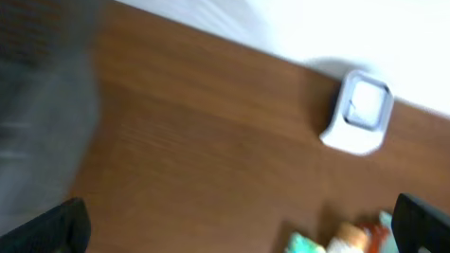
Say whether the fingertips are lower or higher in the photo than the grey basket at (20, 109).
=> lower
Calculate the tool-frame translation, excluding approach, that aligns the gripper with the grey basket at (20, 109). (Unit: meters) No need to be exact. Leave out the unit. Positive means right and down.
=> (-0.15, 0.02)
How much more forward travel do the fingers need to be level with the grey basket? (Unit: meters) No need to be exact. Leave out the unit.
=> 0.11
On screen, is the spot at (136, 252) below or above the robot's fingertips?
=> below
